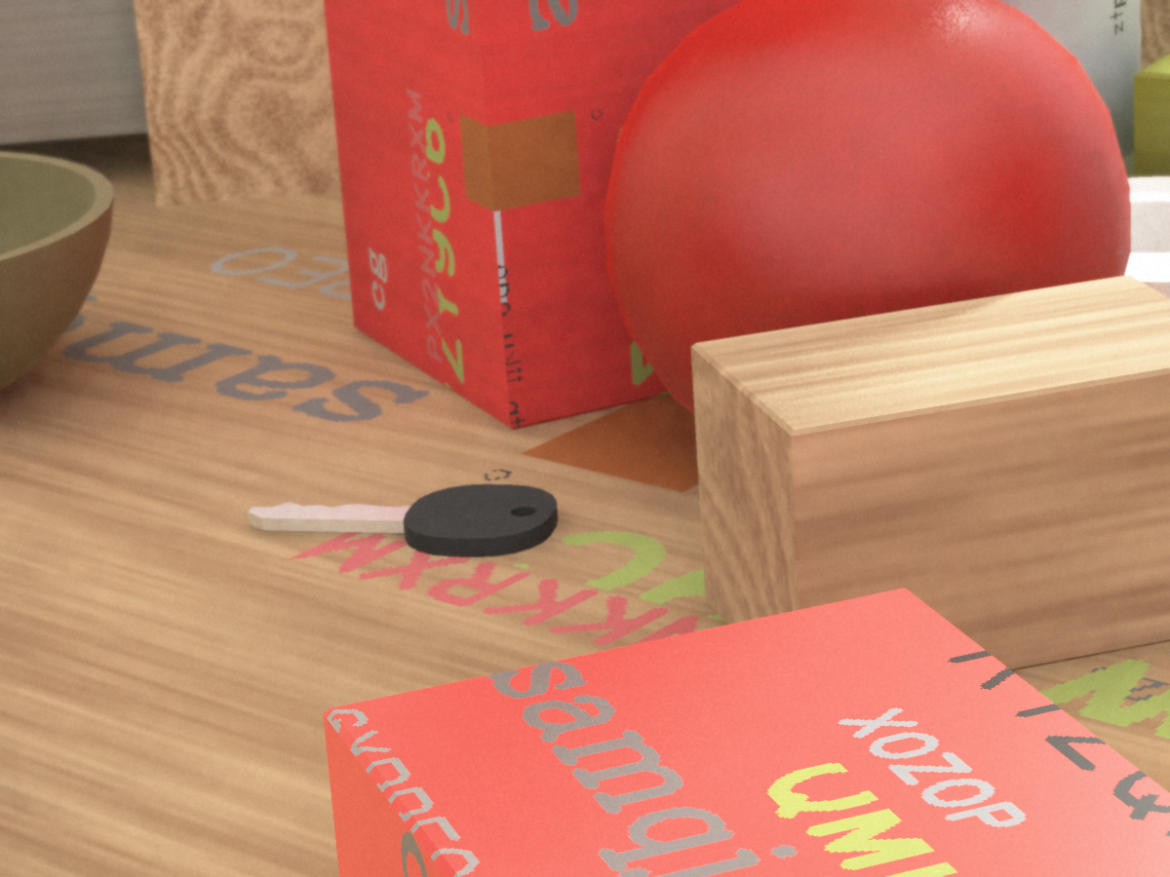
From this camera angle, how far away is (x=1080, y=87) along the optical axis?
0.493m

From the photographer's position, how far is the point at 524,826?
346 mm

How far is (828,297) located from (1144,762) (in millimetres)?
94

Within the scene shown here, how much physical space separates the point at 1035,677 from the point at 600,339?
130 millimetres

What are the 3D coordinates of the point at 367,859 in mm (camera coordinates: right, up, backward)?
(-24, -47, -370)

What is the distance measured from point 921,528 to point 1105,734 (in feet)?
0.116

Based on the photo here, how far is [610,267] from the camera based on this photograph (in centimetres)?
50.8

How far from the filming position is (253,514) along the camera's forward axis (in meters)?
0.507

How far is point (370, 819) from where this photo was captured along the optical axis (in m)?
0.365

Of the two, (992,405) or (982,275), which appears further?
(982,275)

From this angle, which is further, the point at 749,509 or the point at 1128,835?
the point at 749,509

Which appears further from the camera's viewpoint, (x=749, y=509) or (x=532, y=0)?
(x=532, y=0)

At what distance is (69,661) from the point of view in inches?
18.27

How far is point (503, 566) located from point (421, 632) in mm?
26

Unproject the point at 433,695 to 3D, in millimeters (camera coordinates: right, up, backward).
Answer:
(-17, -29, -379)

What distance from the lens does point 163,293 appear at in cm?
62.9

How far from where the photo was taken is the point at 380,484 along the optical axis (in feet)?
1.715
